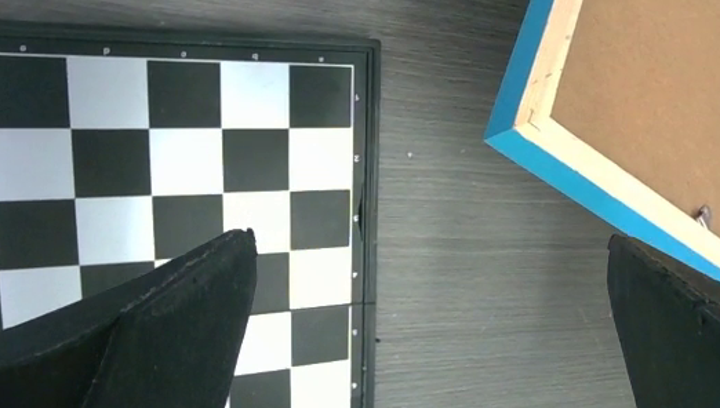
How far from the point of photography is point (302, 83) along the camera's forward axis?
1.100ft

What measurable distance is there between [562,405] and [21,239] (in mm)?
377

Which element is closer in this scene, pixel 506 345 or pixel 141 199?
pixel 141 199

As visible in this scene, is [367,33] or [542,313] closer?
[367,33]

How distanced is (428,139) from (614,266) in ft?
0.820

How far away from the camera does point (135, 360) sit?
0.316 feet

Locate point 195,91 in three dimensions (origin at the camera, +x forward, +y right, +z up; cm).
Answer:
(32.4, -8.5, 5.9)

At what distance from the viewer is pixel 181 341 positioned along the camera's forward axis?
0.112m

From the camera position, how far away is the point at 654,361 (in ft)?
0.364

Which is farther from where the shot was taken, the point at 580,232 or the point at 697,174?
the point at 580,232

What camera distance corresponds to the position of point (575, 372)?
17.68 inches

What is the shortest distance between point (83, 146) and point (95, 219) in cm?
3.8

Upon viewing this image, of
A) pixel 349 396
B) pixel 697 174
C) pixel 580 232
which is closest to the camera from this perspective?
pixel 697 174

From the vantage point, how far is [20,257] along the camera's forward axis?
0.325 meters

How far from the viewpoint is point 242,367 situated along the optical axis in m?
0.365

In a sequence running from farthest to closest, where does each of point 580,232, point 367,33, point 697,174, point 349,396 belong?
point 580,232 > point 349,396 > point 367,33 > point 697,174

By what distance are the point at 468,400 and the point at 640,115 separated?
261 millimetres

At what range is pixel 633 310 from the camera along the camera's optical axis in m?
0.122

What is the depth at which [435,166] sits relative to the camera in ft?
1.264

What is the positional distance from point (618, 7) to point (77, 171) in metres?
0.276

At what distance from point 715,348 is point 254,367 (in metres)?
0.312

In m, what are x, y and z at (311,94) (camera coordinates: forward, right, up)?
(0.337, -0.026, 0.062)

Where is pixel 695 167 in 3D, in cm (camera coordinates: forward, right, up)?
(26.3, 15.9, 1.7)
